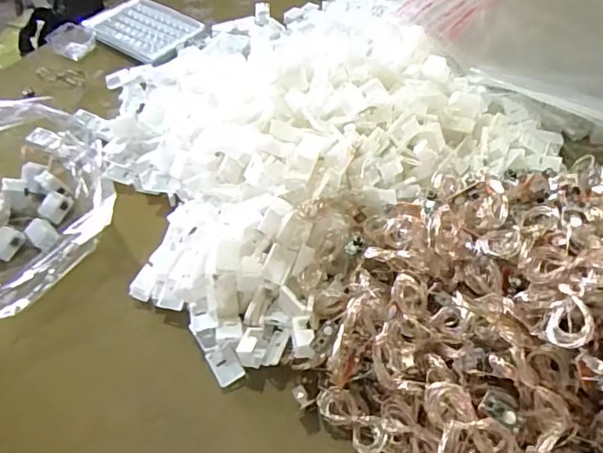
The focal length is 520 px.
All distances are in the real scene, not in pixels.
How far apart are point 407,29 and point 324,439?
15.20 inches

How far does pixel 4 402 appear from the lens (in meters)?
0.378

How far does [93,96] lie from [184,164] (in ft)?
0.766

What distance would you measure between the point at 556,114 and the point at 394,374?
1.095 ft

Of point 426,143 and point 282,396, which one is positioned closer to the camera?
point 282,396

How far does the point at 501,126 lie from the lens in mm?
475

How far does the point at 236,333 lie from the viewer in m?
0.381

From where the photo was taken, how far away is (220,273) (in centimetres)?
37.4

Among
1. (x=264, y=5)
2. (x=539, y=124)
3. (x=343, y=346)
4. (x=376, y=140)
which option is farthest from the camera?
(x=264, y=5)

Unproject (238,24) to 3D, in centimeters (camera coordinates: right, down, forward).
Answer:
(-8.1, -25.9, 67.3)

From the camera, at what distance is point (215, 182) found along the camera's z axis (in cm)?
43.0

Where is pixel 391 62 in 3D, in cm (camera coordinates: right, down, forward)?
(8.6, -15.8, 50.4)

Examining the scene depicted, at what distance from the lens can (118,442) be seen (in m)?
0.359

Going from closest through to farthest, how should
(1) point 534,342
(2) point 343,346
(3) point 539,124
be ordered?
(1) point 534,342 < (2) point 343,346 < (3) point 539,124

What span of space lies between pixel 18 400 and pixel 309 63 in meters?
0.374

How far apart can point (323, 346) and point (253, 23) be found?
47.6cm

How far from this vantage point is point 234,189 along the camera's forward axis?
1.414 feet

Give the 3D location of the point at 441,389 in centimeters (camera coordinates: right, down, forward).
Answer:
(7.7, 9.0, 28.3)

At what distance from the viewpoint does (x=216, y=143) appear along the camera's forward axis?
449 millimetres

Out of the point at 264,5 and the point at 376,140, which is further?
the point at 264,5

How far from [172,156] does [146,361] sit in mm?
179

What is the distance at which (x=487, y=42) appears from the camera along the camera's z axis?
0.574 metres
